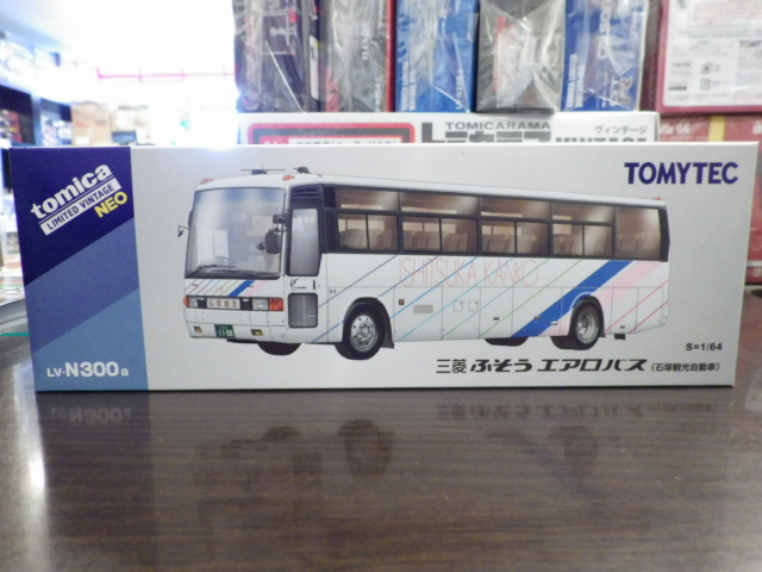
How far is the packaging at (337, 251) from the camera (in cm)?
18.7
